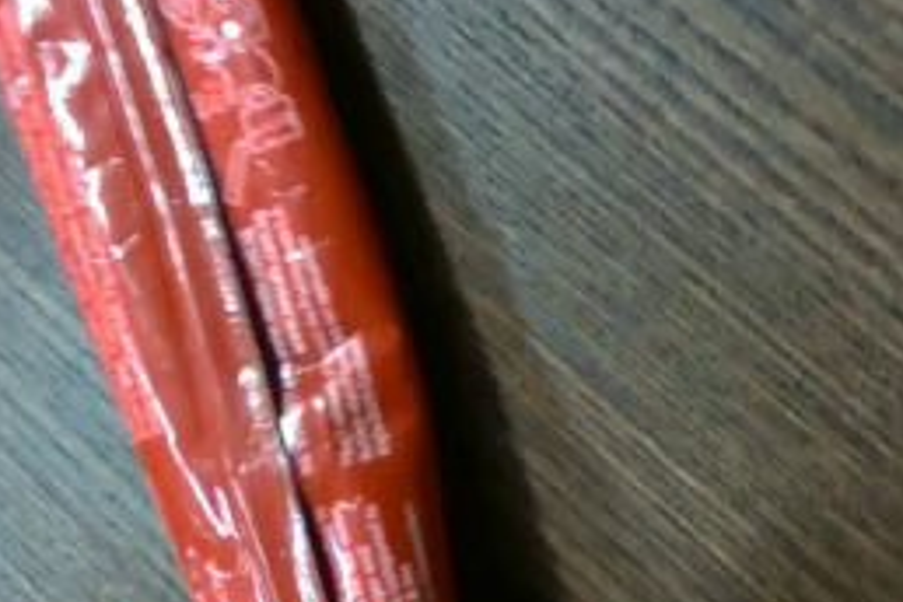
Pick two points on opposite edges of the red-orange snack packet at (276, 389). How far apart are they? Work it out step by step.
Real span ≈ 2.5 cm
Edges: (135, 443), (407, 340)
Span in pixels = √((407 − 135)² + (443 − 340)²) = 291 px
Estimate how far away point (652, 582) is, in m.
0.099
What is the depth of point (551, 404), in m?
0.098
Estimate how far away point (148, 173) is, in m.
0.091
